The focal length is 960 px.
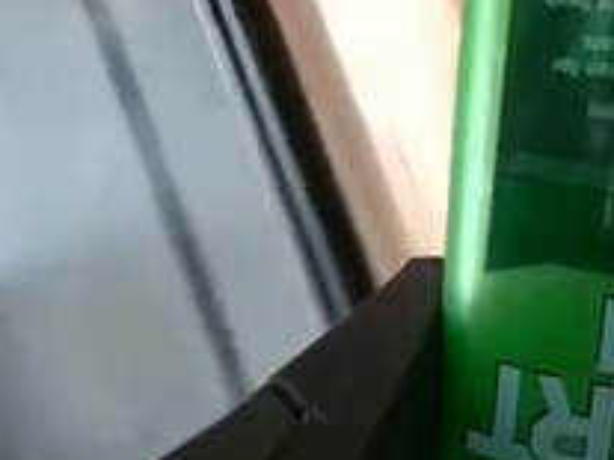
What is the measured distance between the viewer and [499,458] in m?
0.09

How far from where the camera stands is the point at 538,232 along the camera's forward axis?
8.1 centimetres

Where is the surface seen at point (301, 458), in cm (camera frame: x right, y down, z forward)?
(0.0, 1.5, 6.7)

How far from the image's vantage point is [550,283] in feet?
0.27

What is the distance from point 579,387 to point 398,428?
18 mm

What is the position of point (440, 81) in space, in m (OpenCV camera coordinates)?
(0.050, -0.055, 0.351)

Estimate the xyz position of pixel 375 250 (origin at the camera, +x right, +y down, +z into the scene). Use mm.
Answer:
(29, 8, 398)

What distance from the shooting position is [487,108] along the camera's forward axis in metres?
0.08

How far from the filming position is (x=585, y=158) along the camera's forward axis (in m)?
0.08

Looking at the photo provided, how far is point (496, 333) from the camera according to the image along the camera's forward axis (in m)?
0.09

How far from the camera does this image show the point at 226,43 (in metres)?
0.42

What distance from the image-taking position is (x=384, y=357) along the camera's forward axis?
8.2 cm

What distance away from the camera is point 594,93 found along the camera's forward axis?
0.07 metres
